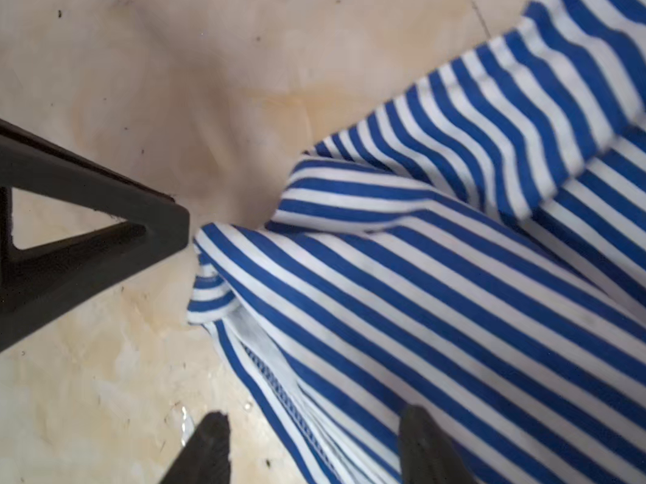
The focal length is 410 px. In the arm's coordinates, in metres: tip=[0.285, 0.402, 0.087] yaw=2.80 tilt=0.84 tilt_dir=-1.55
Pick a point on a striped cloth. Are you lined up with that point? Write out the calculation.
Striped cloth: pixel (583, 251)
Going straight down, the gripper lands at: (356, 416)
Gap right in the picture ≈ 0.075 m
Gap up in the picture ≈ 0.048 m
Picture right, in the arm's axes = (cos(yaw), sin(yaw)) = (cos(2.80), sin(2.80)) = (-0.942, 0.335)
Picture up, in the arm's axes = (-sin(yaw), cos(yaw)) = (-0.335, -0.942)
Move = gap right × picture right + gap up × picture up = 0.075 × (-0.942, 0.335) + 0.048 × (-0.335, -0.942) = (-0.087, -0.020) m
Goal = tip + move = (0.285, 0.402) + (-0.087, -0.020) = (0.198, 0.382) m
Distance to move = √((-0.087)² + (-0.020)²) = 0.089 m
Lined up (within 0.02 m)? 0.089 ≥ 0.02, so no
